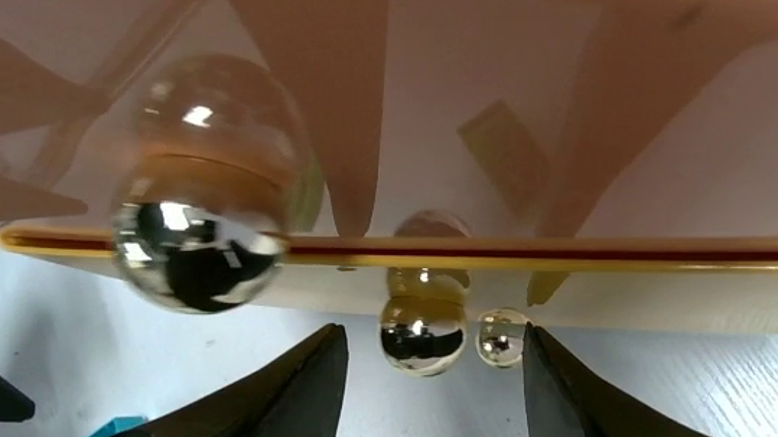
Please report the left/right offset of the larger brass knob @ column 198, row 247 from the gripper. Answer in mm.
left by 27 mm
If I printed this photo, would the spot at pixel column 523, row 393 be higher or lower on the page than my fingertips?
lower
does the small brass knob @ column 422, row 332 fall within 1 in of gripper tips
yes
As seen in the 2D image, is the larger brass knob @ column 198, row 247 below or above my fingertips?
above
